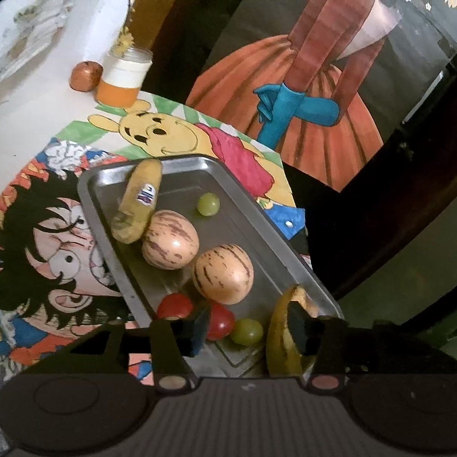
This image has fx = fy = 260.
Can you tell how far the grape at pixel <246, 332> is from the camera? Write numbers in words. two hundred one millimetres
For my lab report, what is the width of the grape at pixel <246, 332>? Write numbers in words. twenty-five millimetres
